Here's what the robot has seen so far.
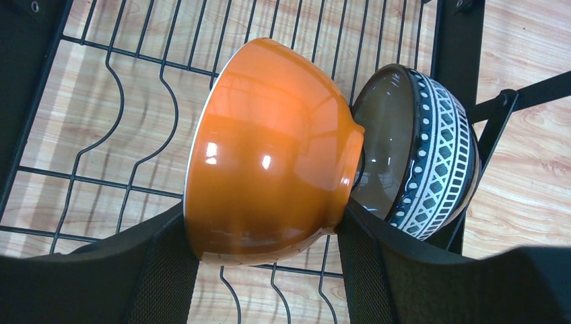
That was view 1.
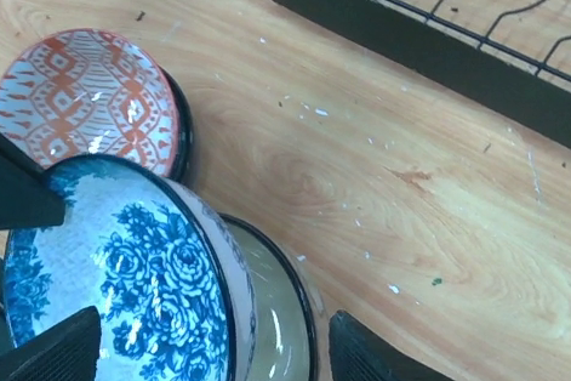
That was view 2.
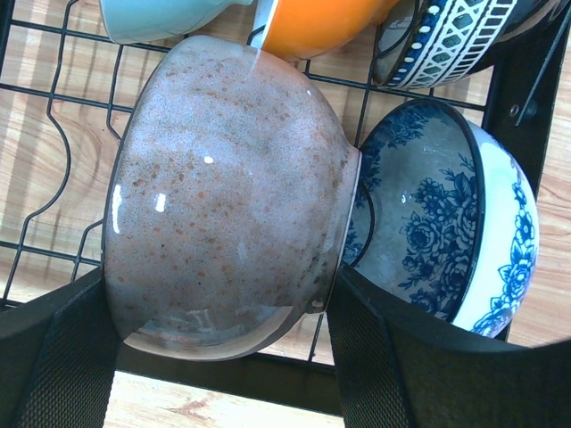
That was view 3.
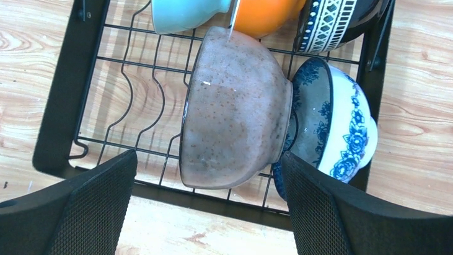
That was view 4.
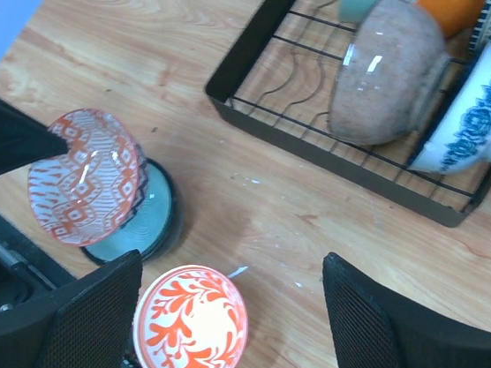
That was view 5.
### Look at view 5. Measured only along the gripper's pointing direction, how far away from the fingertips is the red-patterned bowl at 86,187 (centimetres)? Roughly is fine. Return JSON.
{"result_cm": 14}

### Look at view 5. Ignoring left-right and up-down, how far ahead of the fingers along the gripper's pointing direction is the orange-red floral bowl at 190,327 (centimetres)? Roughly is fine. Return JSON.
{"result_cm": 8}

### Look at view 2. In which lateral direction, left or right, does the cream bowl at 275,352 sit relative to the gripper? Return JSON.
{"result": "right"}

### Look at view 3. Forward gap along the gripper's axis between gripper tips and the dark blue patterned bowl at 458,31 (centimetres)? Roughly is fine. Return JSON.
{"result_cm": 6}

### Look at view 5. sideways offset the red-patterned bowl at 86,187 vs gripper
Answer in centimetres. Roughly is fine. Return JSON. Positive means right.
{"right_cm": -13}

